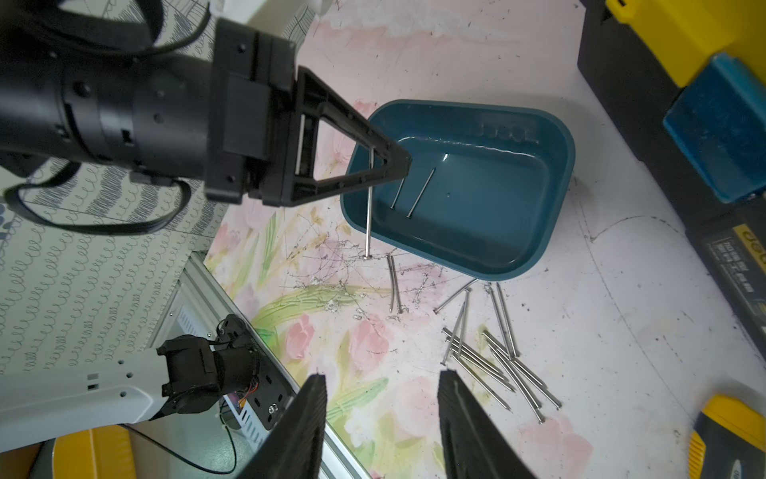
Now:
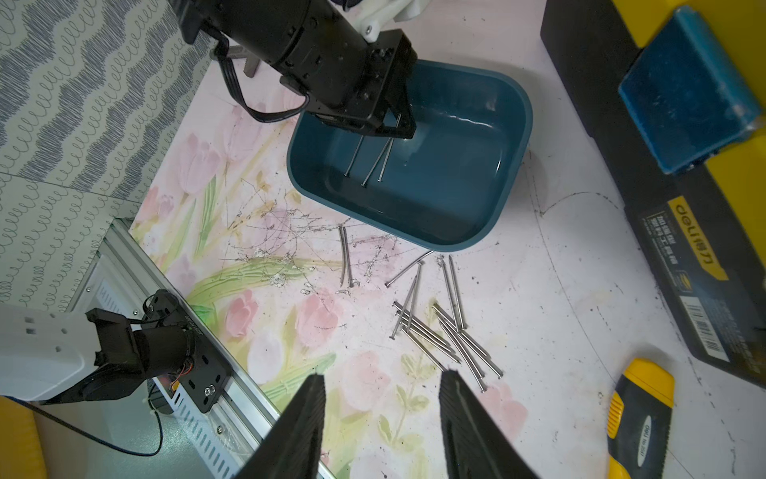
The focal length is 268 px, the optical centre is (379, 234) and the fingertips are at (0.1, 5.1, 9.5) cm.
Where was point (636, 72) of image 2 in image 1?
[679, 108]
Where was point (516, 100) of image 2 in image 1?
[556, 133]
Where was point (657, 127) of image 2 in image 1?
[708, 158]
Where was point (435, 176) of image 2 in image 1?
[478, 206]
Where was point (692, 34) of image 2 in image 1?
[732, 78]
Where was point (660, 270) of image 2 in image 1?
[735, 297]
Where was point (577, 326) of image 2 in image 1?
[642, 356]
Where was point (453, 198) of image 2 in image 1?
[498, 226]
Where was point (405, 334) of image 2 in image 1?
[456, 360]
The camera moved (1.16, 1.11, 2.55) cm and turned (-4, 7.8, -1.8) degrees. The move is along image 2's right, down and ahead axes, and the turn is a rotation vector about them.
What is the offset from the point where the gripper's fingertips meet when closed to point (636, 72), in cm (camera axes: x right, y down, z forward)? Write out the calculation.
Same point in image 1: (679, 108)
Lens distortion: small
Without the rotation = (679, 108) rotated by (4, -7.8, 1.8) degrees = (618, 111)
Disparity in y = 111 - 72 = 39 px
Pixels from centre = 111 - 234 = -123 px
Depth = (focal length · move down - pixels from centre · move ahead) / disparity = (268 · 1.11 - (-123) · 2.55) / 39 = (297.48 - (-313.65)) / 39 = 611.13 / 39 = 15.7 cm
Right of the camera ≈ 15.1 cm
Down from the camera ≈ -8.8 cm
Offset = (right, down, depth) - fingertips = (15.1, -8.8, 15.7) - (0.1, 5.1, 9.5) = (15.0, -13.9, 6.2) cm
Between the fingers? no
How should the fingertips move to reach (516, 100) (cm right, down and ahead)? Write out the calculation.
Same point in image 1: (556, 133)
Lens distortion: small, but non-square pixels can throw off triangulation
Estimated depth ≈ 24.4 cm
Right of the camera ≈ 12.5 cm
Down from the camera ≈ -11.3 cm
Offset = (right, down, depth) - fingertips = (12.5, -11.3, 24.4) - (0.1, 5.1, 9.5) = (12.4, -16.4, 14.9) cm
Between the fingers? no
